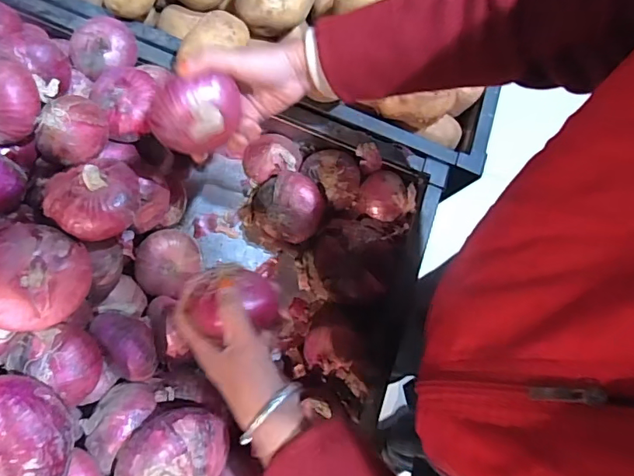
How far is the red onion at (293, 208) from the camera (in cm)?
55.3
